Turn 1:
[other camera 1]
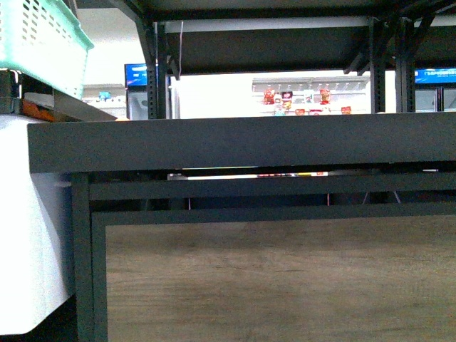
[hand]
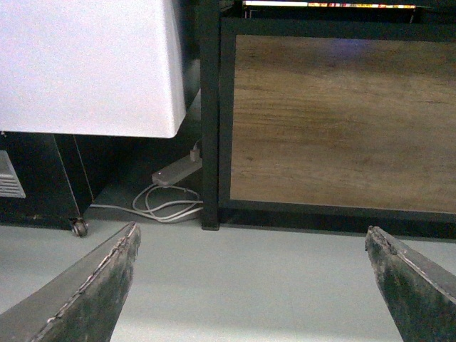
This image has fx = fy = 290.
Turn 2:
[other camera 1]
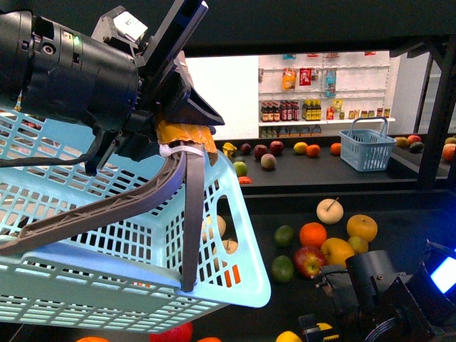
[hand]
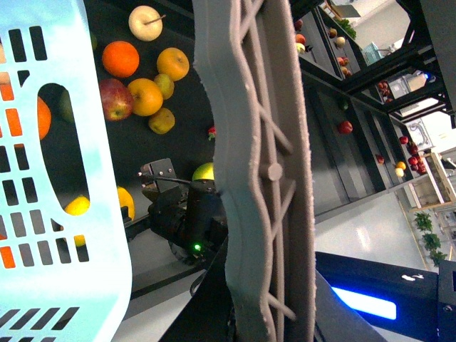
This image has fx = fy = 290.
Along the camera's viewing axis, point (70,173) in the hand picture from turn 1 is 0.76 metres out.
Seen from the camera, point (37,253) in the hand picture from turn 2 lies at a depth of 0.25 metres.
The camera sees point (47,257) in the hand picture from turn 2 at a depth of 0.26 metres.
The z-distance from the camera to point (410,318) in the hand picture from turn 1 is 0.08 metres.
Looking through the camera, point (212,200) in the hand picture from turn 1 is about 0.78 metres away.
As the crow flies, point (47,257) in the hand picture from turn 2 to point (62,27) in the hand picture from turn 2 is 0.20 metres.
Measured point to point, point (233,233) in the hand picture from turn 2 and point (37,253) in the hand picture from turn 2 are 0.26 metres apart.
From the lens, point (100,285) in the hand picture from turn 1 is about 0.07 metres away.
